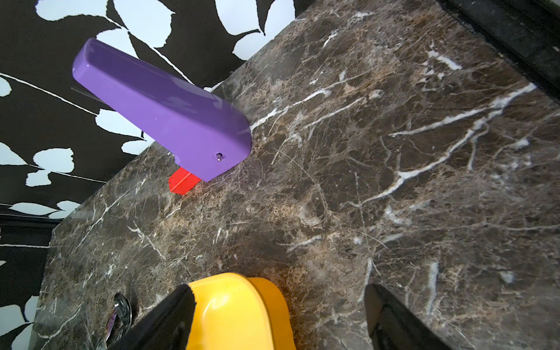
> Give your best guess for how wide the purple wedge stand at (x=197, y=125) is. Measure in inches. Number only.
3.1
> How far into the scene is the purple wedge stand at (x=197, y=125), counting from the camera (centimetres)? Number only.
25.3
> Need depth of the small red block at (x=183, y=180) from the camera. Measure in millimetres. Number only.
346
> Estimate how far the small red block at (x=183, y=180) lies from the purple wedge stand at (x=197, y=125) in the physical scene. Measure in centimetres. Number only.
13.0
